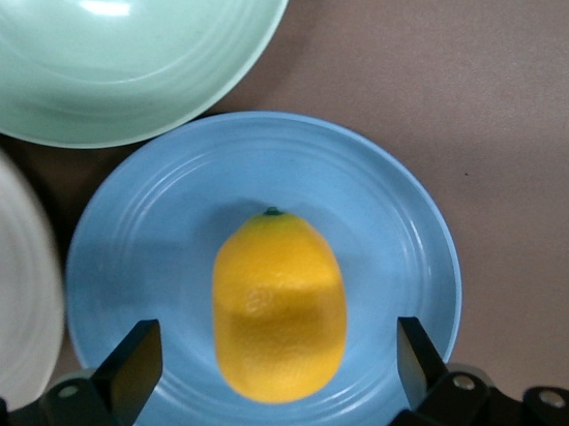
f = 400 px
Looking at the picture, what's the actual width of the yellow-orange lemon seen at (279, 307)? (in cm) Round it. 6 cm
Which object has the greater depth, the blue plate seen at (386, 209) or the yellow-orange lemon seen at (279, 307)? the blue plate
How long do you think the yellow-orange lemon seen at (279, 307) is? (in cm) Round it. 8 cm
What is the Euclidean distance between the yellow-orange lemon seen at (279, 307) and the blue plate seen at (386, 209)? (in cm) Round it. 8 cm
